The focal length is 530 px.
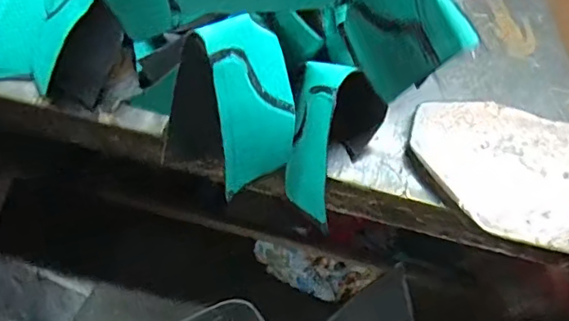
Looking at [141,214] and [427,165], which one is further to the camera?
[141,214]

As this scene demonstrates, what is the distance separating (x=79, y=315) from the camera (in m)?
0.73

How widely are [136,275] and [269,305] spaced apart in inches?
12.44

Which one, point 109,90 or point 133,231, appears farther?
point 133,231

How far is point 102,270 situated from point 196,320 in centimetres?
82.0

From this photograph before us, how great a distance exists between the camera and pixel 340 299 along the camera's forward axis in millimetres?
1211

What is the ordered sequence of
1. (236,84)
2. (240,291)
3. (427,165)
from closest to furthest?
(236,84), (427,165), (240,291)

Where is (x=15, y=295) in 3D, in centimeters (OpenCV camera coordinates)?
(-37.0, 18.5, 73.1)

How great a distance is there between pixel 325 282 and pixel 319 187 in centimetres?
66.8

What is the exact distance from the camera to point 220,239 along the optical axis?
1151 millimetres

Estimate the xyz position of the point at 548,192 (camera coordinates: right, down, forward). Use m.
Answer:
(0.297, 0.035, 0.596)

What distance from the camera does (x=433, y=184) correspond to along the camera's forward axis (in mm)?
603

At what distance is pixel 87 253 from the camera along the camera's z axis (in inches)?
39.32

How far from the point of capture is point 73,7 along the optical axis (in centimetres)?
58.3

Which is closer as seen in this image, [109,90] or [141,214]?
[109,90]

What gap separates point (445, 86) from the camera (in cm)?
67.1

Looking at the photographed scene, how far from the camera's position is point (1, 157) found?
2.899 feet

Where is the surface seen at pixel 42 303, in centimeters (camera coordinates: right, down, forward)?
(-33.3, 19.6, 73.0)

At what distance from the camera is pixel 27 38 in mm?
637

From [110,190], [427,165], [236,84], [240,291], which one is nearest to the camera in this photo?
[236,84]

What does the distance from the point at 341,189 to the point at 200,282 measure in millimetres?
603

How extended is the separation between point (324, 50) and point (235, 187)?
7.39 inches

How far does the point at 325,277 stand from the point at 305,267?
0.05m
